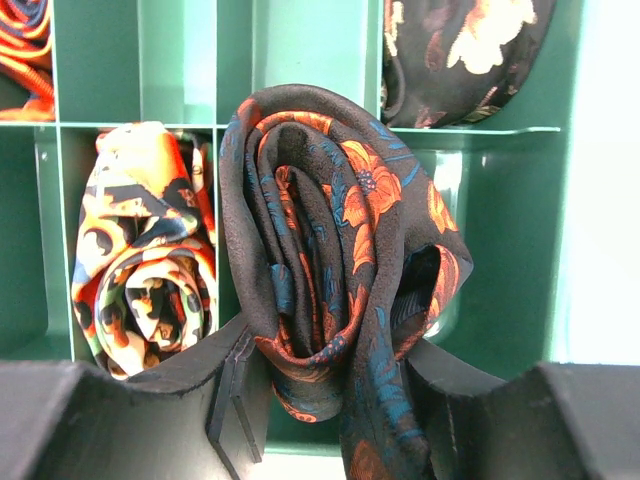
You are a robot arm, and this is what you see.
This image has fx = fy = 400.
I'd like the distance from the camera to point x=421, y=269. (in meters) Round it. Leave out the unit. 0.11
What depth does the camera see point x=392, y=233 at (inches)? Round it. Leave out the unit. 4
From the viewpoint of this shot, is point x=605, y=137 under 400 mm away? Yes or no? yes
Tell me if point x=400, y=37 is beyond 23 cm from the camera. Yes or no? no
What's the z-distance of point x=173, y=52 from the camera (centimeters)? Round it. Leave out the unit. 20
